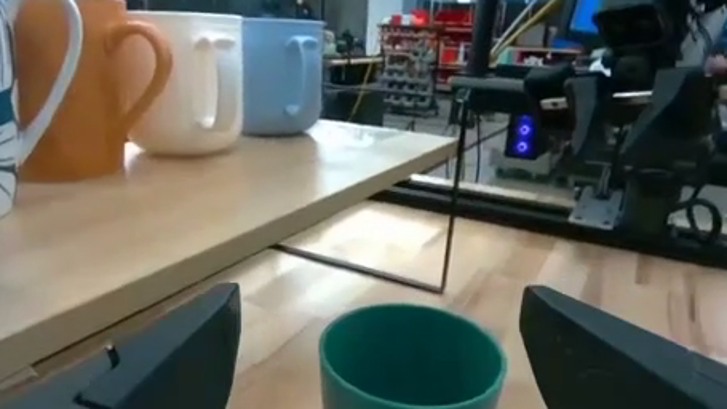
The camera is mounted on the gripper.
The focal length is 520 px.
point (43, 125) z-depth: 9 inches
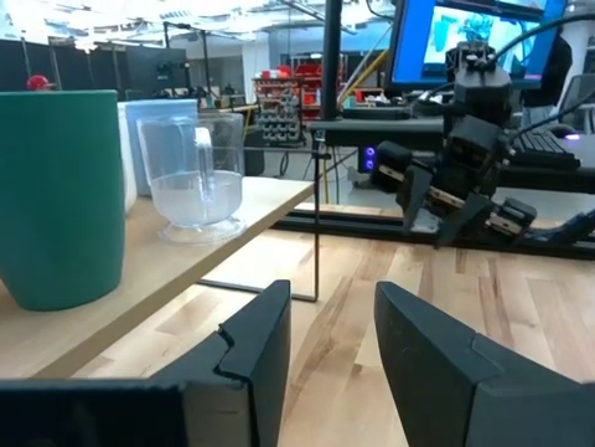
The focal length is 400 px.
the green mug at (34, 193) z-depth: 7 inches
